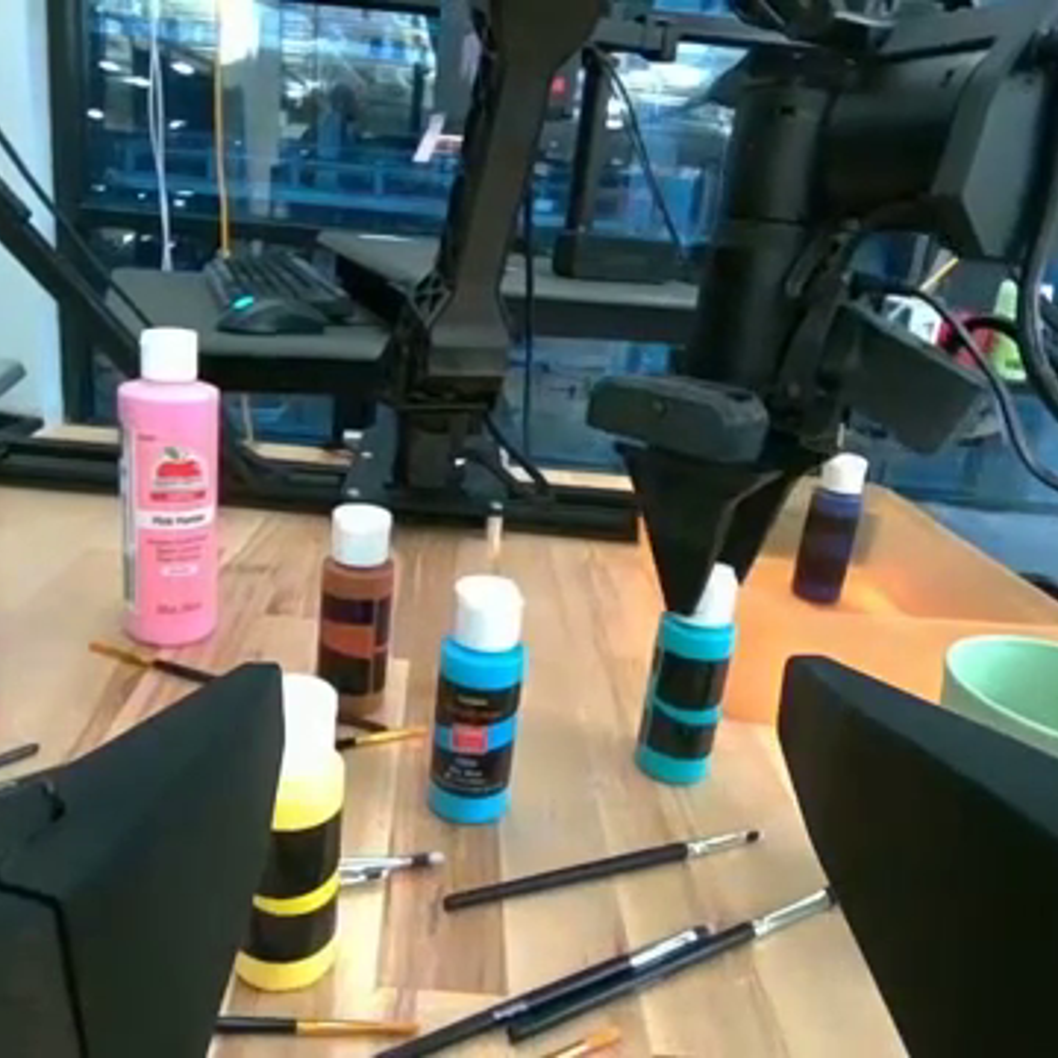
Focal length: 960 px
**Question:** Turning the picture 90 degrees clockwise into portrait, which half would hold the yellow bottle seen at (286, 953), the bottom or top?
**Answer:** top

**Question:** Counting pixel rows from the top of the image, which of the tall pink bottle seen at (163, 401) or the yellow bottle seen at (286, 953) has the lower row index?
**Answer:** the tall pink bottle

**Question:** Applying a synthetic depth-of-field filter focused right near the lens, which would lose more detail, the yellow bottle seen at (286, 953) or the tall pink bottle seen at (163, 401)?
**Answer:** the tall pink bottle

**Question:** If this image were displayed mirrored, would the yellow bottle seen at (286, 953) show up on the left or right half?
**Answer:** right

